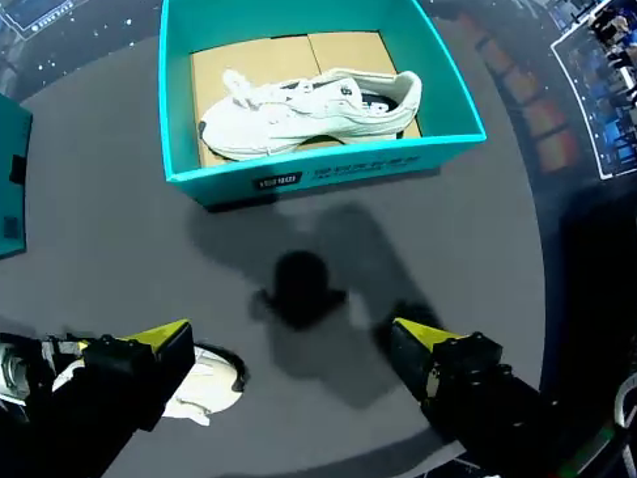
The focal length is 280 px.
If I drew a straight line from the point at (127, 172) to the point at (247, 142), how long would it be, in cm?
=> About 21.2 cm apart.
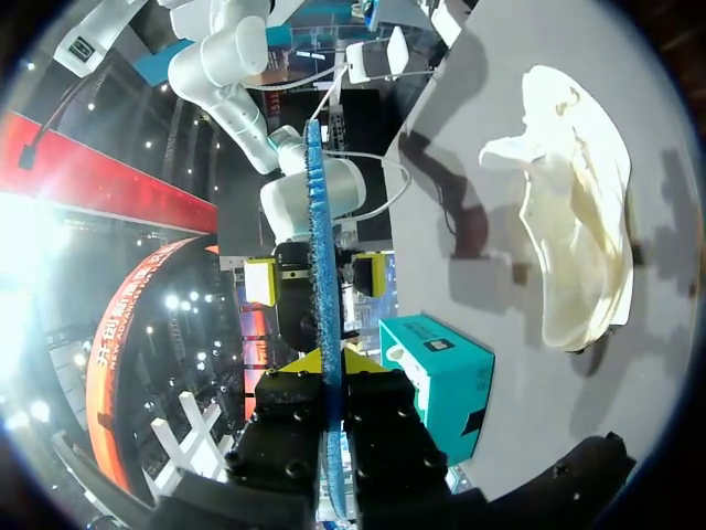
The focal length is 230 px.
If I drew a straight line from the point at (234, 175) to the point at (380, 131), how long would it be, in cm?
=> About 171.5 cm apart.
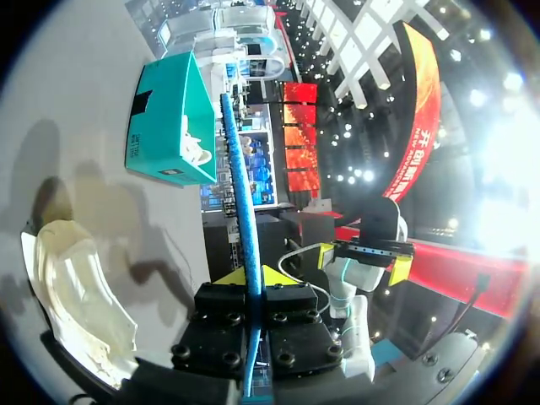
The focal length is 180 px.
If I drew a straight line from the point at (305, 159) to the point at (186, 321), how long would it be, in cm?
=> About 664.7 cm apart.
